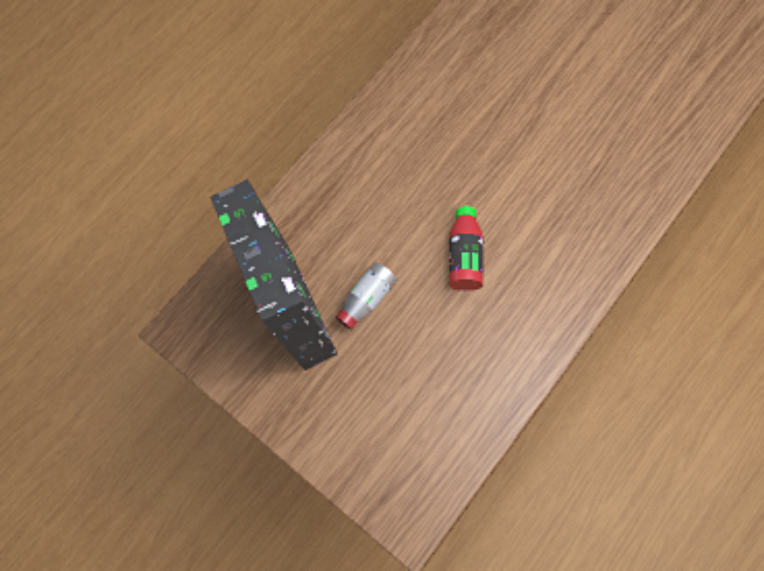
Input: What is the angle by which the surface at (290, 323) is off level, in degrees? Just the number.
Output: 90
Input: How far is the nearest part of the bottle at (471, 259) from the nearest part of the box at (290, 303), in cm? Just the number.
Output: 18
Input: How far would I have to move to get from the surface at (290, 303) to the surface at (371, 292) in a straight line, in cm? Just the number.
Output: 22
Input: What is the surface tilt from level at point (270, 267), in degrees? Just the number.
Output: 1
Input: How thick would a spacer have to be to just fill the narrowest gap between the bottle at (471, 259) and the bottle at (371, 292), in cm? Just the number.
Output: 7
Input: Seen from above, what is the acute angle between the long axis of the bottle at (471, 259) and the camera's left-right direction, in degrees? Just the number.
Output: 88
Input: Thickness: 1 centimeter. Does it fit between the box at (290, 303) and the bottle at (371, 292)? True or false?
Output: true
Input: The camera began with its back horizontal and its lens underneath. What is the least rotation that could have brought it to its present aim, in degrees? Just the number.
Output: 21
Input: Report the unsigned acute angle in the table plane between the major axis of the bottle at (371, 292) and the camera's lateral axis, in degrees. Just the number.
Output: 51
